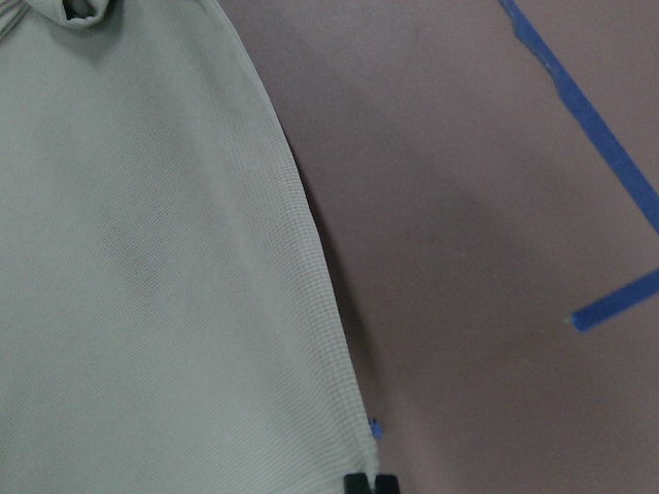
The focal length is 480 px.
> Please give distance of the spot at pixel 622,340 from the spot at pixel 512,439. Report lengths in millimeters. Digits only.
71
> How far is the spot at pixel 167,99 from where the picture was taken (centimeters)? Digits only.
29.7
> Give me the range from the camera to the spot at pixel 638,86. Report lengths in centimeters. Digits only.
23.3
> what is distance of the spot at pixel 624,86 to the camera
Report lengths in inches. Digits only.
9.2
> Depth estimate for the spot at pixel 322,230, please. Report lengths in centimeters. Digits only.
26.7
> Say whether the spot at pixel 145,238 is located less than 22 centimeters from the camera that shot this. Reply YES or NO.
NO
